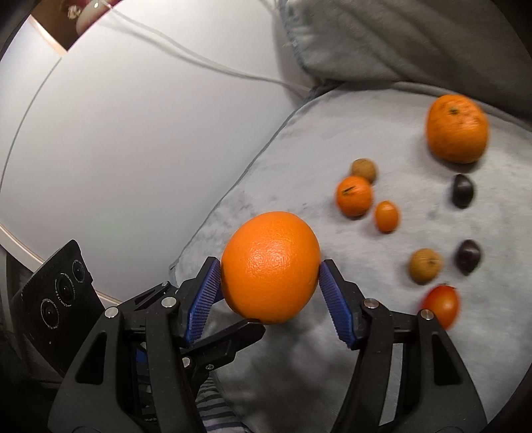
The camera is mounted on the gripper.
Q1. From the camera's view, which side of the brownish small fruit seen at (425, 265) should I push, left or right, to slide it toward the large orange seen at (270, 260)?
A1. Right

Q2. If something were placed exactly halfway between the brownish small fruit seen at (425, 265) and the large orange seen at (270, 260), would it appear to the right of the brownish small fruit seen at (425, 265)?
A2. No

